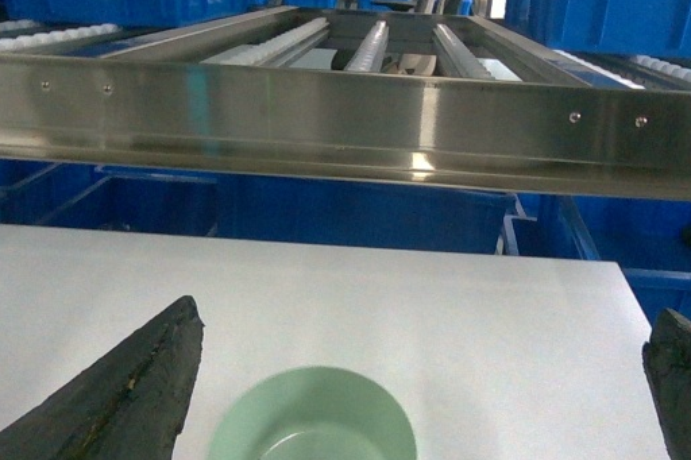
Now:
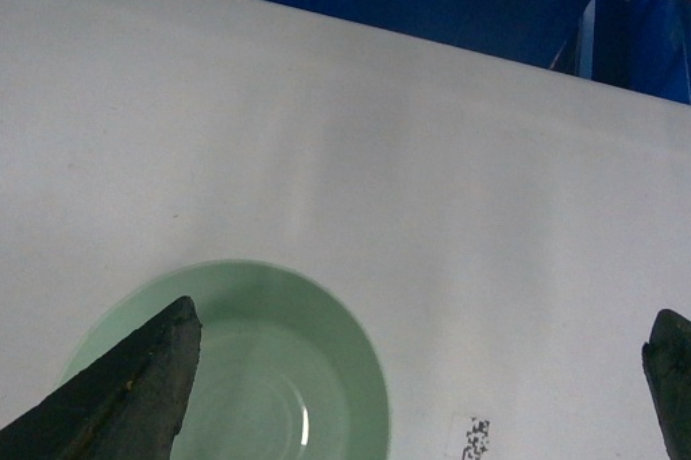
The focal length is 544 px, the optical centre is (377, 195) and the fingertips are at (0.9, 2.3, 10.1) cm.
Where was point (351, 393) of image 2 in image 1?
[387, 453]
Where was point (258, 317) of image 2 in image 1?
[314, 418]
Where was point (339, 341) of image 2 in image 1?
[373, 419]
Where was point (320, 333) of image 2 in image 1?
[358, 420]
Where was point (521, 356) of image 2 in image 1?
[495, 420]
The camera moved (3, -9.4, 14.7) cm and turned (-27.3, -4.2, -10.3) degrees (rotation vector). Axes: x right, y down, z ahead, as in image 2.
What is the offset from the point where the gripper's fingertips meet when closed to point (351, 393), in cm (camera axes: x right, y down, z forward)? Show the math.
Same point in image 1: (387, 453)
Lens distortion: small
With the camera's turn undone = (387, 453) rotated by (27.3, 4.2, 10.3) degrees = (405, 179)
Disparity in y = 179 − 393 = -214 px
Pixels from centre = 179 − 195 = -16 px
Depth = (focal length × move down − pixels from centre × move ahead) ÷ disparity = (544 × (-9.4) − (-16) × 14.7) ÷ (-214) = (-5113.6 − (-235.2)) ÷ (-214) = -4878.4 ÷ (-214) = 22.8 cm
Right of the camera = (x − centre x) × depth ÷ focal length = (351 − 377) × 22.8 ÷ 544 = -1.1 cm
Down from the camera = (y − centre y) × depth ÷ focal length = (393 − 195) × 22.8 ÷ 544 = 8.3 cm
Offset = (right, down, depth) − fingertips = (-1.1, 8.3, 22.8) − (0.9, 2.3, 10.1) = (-2.0, 6.0, 12.7) cm
Between the fingers? no
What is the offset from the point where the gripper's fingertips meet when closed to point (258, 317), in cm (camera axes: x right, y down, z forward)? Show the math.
Same point in image 1: (314, 418)
Lens distortion: small
With the camera's turn undone = (314, 418) rotated by (27.3, 4.2, 10.3) degrees = (344, 138)
Disparity in y = 138 − 317 = -179 px
Pixels from centre = 138 − 195 = -57 px
Depth = (focal length × move down − pixels from centre × move ahead) ÷ disparity = (544 × (-9.4) − (-57) × 14.7) ÷ (-179) = (-5113.6 − (-837.9)) ÷ (-179) = -4275.7 ÷ (-179) = 23.9 cm
Right of the camera = (x − centre x) × depth ÷ focal length = (258 − 377) × 23.9 ÷ 544 = -5.2 cm
Down from the camera = (y − centre y) × depth ÷ focal length = (317 − 195) × 23.9 ÷ 544 = 5.4 cm
Offset = (right, down, depth) − fingertips = (-5.2, 5.4, 23.9) − (0.9, 2.3, 10.1) = (-6.1, 3.1, 13.8) cm
Between the fingers? no
